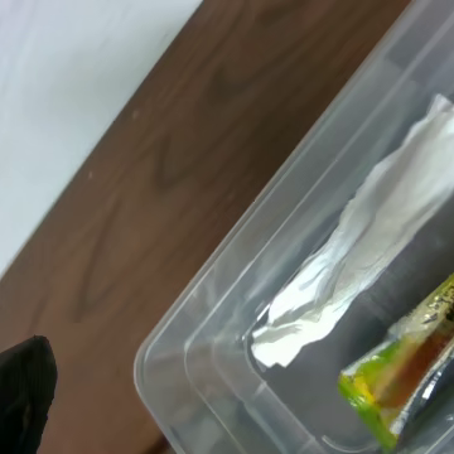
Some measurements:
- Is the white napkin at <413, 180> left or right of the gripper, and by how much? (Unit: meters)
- Right by 0.097 meters
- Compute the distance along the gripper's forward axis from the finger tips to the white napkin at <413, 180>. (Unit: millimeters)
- Approx. 164 millimeters
